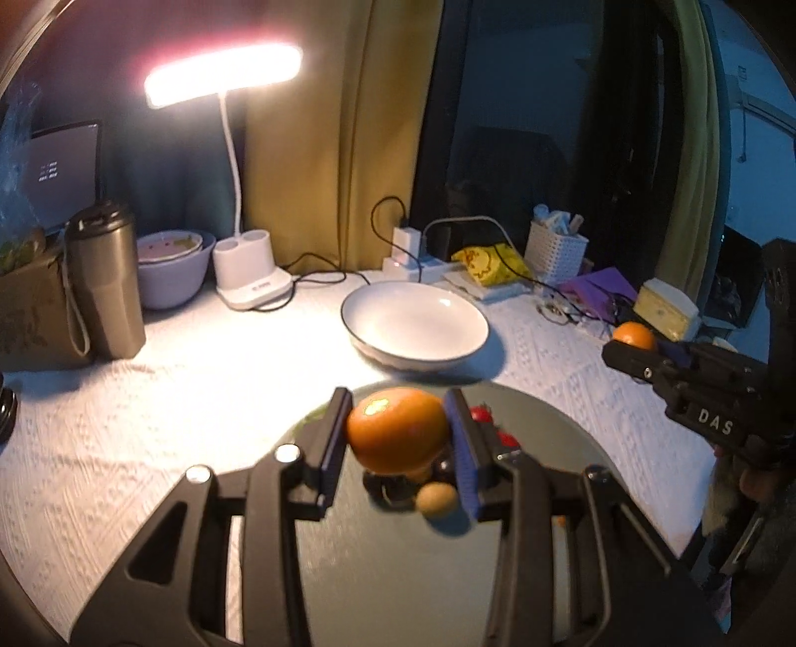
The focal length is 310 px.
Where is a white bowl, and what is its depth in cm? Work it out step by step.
Pixel: (407, 326)
Endpoints: (342, 319), (488, 334)
Span in the image = √((488 − 342)² + (334 − 319)²) = 147 px
Physical span ≈ 16.9 cm
Depth = focal length × physical span / span in the image = 310 × 16.9 / 147 = 35.6 cm
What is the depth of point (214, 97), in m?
0.262
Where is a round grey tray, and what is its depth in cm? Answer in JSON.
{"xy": [385, 578], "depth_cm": 13.6}
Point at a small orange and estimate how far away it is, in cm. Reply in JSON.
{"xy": [631, 333], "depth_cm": 15.5}
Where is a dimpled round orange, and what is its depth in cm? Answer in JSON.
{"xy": [399, 430], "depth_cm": 9.2}
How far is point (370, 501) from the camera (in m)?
0.184
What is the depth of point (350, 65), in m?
0.306
